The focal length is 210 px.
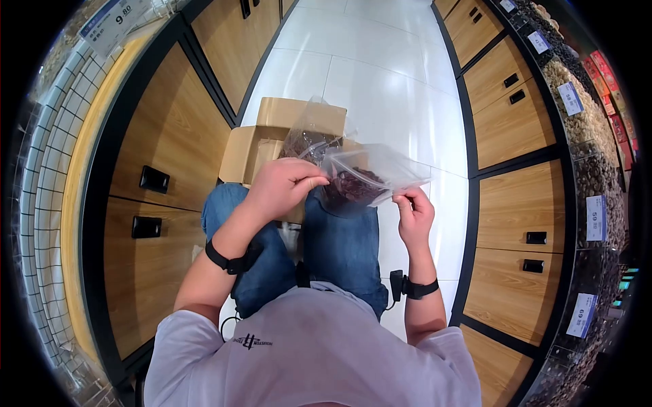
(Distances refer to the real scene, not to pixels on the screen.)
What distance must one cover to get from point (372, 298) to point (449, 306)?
0.797 metres

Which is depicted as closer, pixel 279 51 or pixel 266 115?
pixel 266 115

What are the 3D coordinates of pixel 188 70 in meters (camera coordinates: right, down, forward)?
(-0.349, -0.357, 0.351)

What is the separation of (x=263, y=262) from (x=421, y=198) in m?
0.370

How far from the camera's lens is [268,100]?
73.4 centimetres

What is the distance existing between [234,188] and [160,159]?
0.714ft

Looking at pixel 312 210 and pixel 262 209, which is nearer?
pixel 262 209

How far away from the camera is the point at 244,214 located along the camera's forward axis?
29.2 cm

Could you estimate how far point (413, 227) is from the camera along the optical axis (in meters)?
0.349

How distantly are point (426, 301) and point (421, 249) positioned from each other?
0.395 ft

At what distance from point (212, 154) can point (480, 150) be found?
1293 mm

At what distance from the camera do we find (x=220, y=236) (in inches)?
11.95

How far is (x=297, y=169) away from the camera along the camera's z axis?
0.290 metres

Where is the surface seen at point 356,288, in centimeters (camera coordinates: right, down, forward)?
(7.4, 19.2, 49.3)

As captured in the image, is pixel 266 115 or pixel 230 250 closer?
pixel 230 250

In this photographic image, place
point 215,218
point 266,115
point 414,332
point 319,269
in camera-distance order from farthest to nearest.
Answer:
point 266,115
point 319,269
point 215,218
point 414,332

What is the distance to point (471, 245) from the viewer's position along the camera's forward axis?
91.7cm

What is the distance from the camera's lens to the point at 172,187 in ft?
1.509

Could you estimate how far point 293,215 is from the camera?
0.774 meters

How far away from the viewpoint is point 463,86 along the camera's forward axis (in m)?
1.018

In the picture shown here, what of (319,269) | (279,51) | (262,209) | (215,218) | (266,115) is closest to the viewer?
(262,209)

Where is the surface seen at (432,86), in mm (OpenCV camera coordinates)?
(690, -807, 1051)

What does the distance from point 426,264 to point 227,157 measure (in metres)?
0.780
